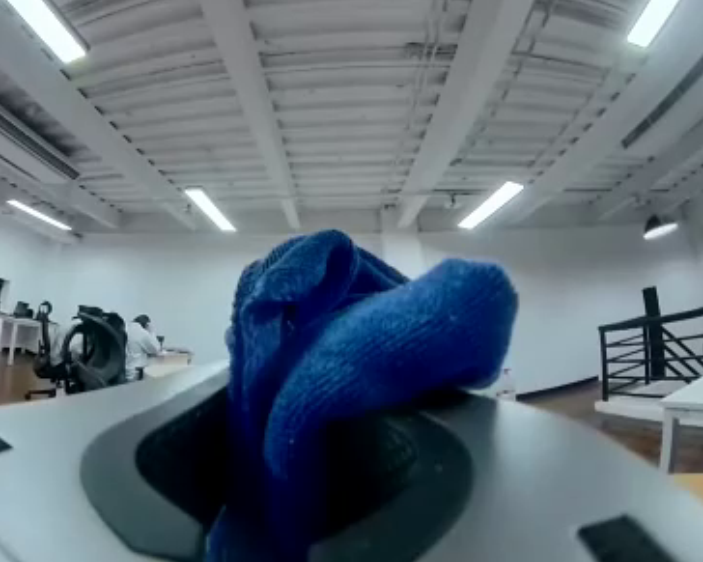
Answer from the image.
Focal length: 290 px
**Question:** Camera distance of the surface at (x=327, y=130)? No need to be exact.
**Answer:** 241 cm

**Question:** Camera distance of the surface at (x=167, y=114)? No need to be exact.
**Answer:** 198 cm

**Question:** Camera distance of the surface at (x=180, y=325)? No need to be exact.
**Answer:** 377 cm

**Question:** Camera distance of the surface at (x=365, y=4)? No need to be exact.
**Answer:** 125 cm

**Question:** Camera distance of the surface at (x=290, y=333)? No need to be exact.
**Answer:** 9 cm

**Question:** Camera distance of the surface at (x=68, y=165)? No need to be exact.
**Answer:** 224 cm

